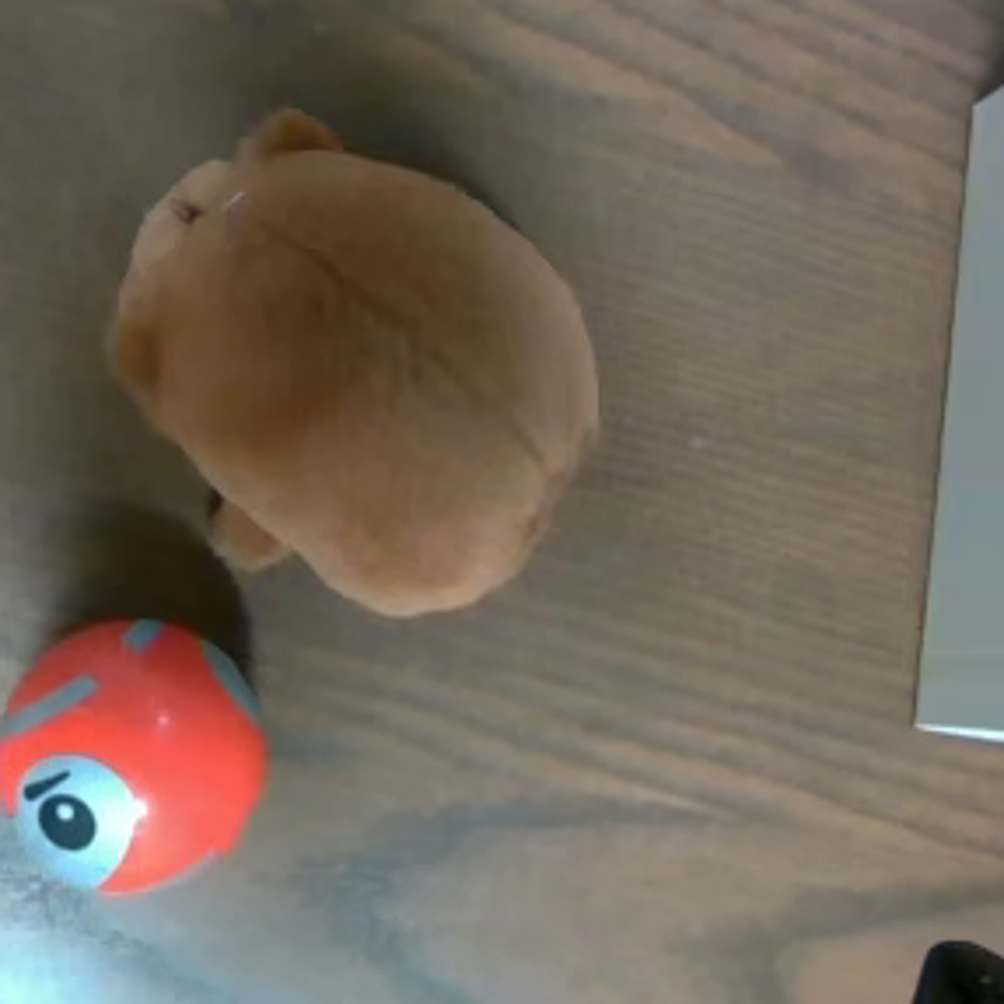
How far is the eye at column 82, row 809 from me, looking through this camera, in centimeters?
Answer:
Depth: 22.4 centimeters.
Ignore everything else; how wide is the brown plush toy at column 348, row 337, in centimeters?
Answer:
Best guess: 10.1 centimeters.
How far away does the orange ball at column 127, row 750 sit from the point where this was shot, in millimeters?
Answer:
Somewhere near 223 millimeters.
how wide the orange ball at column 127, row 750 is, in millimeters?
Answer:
55 millimeters, roughly.
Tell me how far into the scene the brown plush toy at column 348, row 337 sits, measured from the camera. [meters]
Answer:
Approximately 0.216 meters.
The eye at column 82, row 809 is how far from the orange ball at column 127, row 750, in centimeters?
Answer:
Around 1.5 centimeters.
